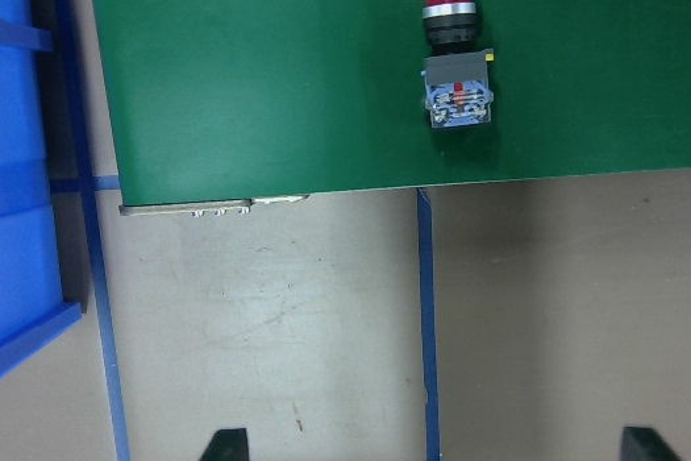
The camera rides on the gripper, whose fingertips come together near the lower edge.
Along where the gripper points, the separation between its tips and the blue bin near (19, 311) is 0.221 m.
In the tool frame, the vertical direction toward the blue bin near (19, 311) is down.
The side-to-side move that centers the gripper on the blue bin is 0.248 m to the left.
